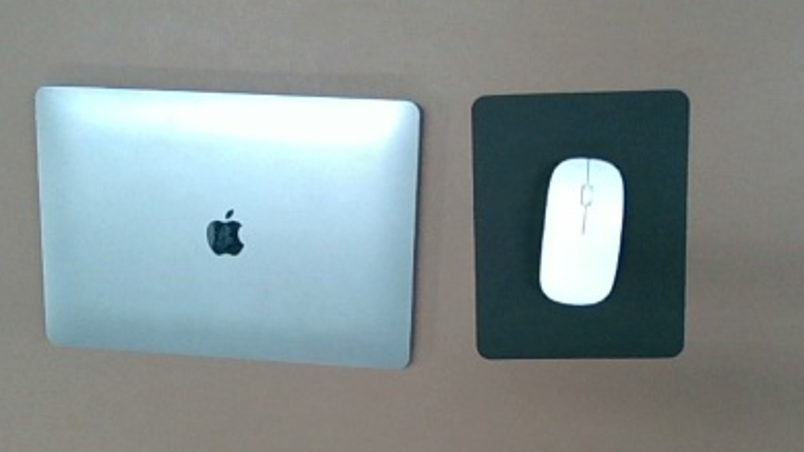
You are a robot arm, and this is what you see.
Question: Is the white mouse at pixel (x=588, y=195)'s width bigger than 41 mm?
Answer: yes

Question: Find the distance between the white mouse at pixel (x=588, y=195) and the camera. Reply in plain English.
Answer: The white mouse at pixel (x=588, y=195) is at a depth of 601 mm.

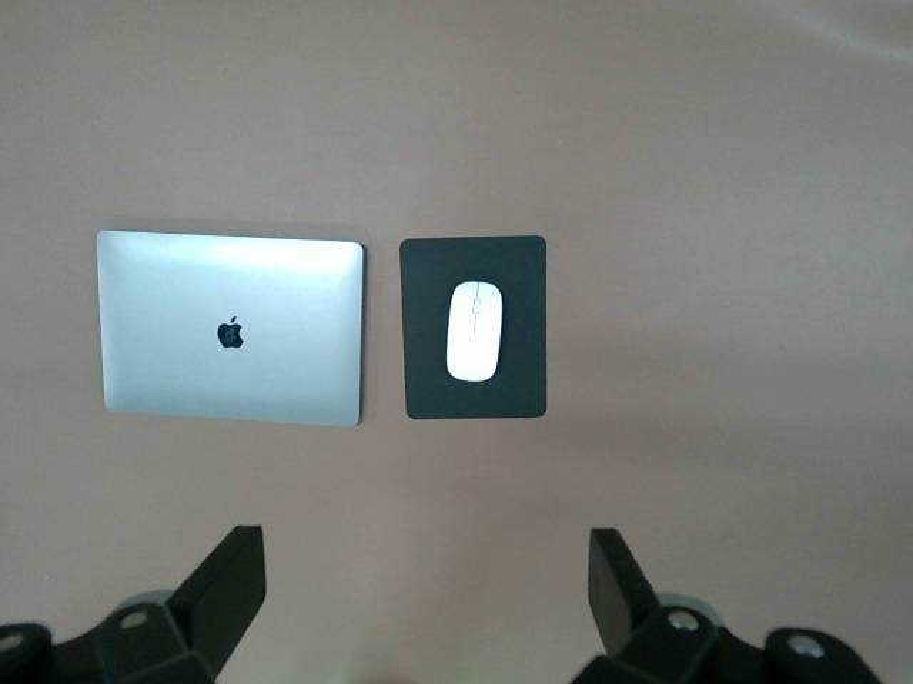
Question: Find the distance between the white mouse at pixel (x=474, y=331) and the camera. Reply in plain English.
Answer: The white mouse at pixel (x=474, y=331) is at a depth of 614 mm.

